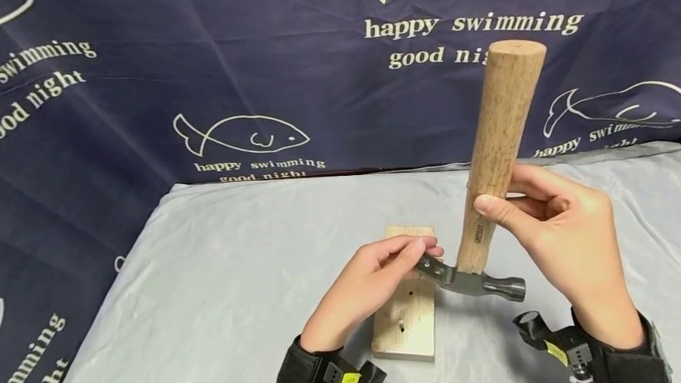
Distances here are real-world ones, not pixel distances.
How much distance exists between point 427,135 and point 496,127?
0.336 m

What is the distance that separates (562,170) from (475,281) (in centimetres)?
37.1

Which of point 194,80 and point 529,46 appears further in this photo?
point 194,80

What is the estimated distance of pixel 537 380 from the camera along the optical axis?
43.2 centimetres

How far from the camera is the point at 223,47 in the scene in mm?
477

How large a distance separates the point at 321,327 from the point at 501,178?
9.30 inches

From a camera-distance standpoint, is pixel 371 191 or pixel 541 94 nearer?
pixel 541 94

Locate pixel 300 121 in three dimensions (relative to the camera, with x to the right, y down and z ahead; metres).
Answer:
(-0.064, -0.126, 0.584)

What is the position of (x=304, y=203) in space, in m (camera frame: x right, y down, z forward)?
(-0.065, 0.024, 0.690)

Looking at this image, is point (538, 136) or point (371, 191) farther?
point (371, 191)

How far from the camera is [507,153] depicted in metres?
0.255

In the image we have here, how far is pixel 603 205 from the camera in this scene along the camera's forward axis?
244mm

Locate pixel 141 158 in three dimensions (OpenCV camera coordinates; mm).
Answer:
(-366, -69, 712)

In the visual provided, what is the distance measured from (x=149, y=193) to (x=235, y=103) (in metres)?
0.313

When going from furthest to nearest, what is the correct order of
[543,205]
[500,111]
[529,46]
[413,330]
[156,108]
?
[156,108] > [413,330] > [543,205] > [500,111] > [529,46]

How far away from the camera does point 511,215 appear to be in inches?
11.00

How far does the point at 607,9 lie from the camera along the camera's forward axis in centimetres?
35.7

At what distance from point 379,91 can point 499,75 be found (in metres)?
0.318

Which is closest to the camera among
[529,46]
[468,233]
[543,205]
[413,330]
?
[529,46]

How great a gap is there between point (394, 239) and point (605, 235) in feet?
0.705

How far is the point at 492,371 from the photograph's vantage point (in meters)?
0.449

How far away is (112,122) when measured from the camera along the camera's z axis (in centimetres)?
63.6

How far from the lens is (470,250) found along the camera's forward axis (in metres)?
0.360
